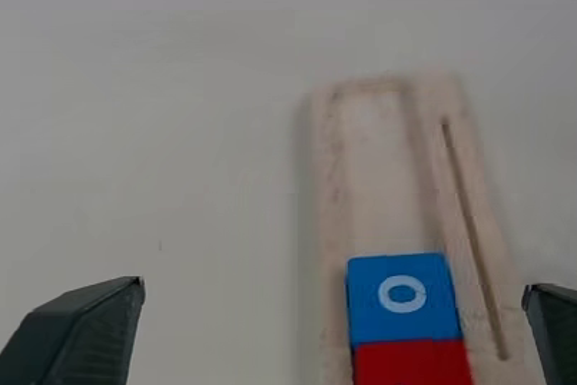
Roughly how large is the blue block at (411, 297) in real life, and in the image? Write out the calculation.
Real size: about 3.1 cm
Edge pixels: (348, 303), (452, 294)
Size in the image = sqrt((452 - 348)^2 + (303 - 294)^2) = 104 px
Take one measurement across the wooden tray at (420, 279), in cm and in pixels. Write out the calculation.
Real size: about 5.8 cm
Edge pixels: (324, 286), (514, 274)
Size in the image = sqrt((514 - 324)^2 + (286 - 274)^2) = 190 px
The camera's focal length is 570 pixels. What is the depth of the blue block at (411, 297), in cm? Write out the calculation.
Depth = focal length * real size / size in the image = 570 * 3.1 / 104 = 17.0 cm
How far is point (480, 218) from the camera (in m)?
0.19
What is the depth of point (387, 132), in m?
0.21
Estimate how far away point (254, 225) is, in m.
0.20
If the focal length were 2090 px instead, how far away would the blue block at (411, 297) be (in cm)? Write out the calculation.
Depth = focal length * real size / size in the image = 2090 * 3.1 / 104 = 62.3 cm
